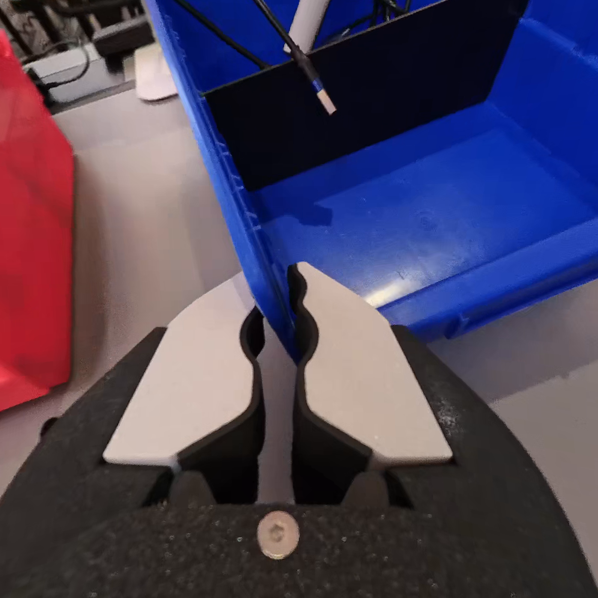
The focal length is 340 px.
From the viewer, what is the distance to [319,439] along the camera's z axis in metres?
0.070

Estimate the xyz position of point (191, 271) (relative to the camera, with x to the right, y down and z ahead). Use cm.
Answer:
(-7.9, -2.1, 25.0)

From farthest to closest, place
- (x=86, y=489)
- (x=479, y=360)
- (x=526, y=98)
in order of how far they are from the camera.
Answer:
(x=526, y=98)
(x=479, y=360)
(x=86, y=489)

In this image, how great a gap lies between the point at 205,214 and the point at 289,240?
97 millimetres

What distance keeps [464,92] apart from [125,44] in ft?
1.449

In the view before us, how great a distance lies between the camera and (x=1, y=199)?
0.196 m

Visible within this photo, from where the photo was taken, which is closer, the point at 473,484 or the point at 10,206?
the point at 473,484

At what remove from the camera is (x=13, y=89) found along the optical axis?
9.98 inches

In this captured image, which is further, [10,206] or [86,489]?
[10,206]

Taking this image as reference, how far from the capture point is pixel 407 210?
21.7 cm

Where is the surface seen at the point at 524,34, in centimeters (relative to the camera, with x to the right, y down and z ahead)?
(13.3, -15.8, 20.9)

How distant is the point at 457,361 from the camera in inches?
7.62

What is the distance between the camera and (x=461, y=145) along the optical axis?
9.21 inches

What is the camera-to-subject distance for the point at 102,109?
388 mm

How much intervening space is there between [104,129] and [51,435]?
403 millimetres

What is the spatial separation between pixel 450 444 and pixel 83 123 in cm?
47.1

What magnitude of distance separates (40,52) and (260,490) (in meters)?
2.849

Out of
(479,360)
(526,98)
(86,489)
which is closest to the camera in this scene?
(86,489)

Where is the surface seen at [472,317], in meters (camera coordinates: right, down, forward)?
(0.067, 0.007, 0.137)

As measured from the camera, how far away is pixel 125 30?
429 mm

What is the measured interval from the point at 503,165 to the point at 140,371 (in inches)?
9.51

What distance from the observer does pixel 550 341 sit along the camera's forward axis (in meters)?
0.193
